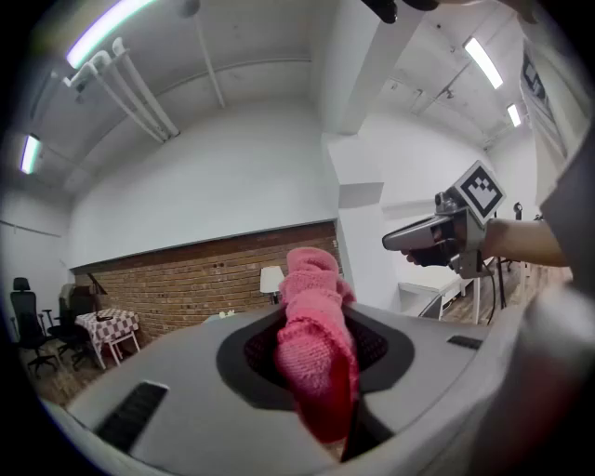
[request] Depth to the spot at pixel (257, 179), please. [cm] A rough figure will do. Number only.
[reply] 112
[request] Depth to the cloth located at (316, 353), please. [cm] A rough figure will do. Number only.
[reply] 6
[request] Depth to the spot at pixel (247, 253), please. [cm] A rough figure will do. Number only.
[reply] 115
